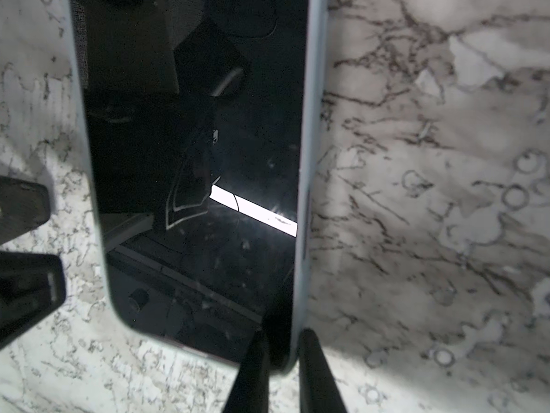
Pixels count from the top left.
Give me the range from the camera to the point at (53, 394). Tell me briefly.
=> Looks like 176 millimetres.
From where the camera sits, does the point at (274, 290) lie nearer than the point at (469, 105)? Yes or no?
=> No
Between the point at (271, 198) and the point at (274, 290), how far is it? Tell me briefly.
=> About 28 millimetres.
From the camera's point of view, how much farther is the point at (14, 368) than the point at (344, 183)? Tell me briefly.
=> Approximately 98 millimetres.
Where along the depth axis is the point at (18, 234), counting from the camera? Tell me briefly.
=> Roughly 128 millimetres.
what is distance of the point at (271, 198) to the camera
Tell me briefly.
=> The depth is 90 millimetres.
